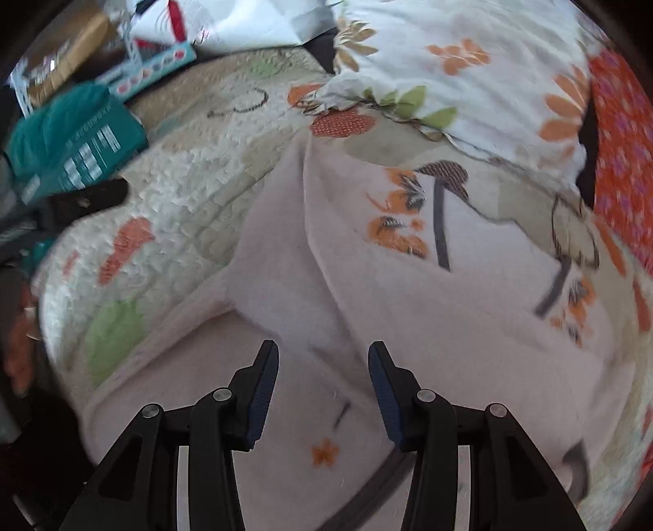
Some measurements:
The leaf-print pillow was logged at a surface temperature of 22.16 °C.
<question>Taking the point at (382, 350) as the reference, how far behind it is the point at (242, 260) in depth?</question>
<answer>3.0 in</answer>
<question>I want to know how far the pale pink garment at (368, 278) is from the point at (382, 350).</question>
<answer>3.1 in</answer>
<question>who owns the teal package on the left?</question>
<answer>can't tell from the photo</answer>
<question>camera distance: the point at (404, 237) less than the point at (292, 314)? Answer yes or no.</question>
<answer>no</answer>
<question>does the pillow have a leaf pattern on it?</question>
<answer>Yes, it has orange and green leaves printed on it.</answer>
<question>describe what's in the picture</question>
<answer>A pale pink garment with orange flower designs lies crumpled on a patterned quilt below a leaf-print pillow, with a teal package off to the left and black gripper fingers at the bottom.</answer>
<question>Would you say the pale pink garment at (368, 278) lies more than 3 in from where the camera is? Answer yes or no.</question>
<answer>yes</answer>
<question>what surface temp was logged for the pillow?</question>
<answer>22.16 °C</answer>
